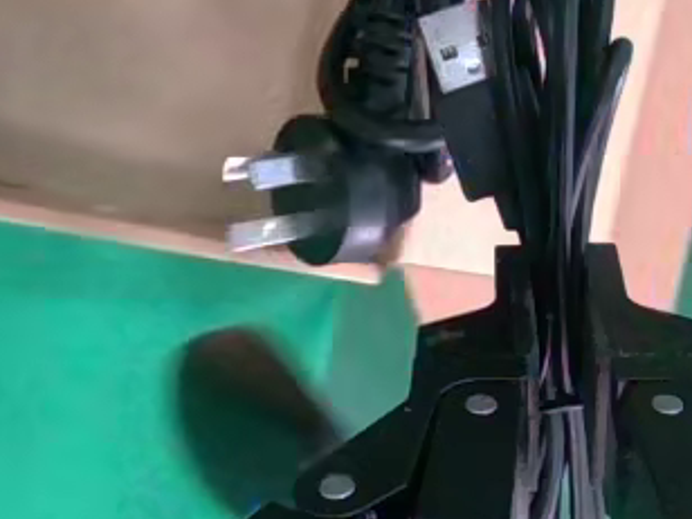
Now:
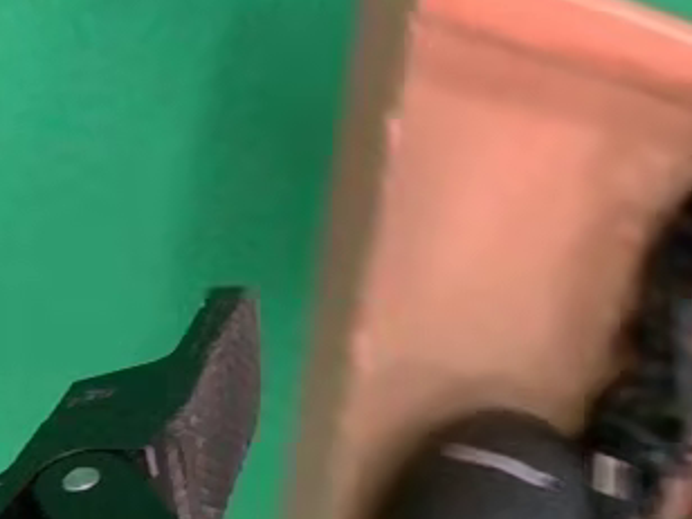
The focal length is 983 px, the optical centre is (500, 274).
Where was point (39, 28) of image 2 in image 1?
out of view
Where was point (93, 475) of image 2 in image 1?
on the gripper
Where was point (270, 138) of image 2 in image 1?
out of view
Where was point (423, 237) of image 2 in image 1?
out of view
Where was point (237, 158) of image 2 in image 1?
out of view
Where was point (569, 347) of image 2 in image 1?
out of view
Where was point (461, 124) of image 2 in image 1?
out of view
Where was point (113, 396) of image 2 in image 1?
on the gripper
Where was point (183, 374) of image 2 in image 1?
on the gripper
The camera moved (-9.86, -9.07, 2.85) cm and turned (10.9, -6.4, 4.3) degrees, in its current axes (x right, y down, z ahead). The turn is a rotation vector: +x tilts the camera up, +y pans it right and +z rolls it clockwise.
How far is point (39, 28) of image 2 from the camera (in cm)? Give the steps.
Same point in image 1: out of view, so can't triangulate
Depth ~ 26.3 cm
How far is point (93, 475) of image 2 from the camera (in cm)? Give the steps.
Same point in image 1: it moves with the camera, so can't triangulate
Depth ~ 10.3 cm
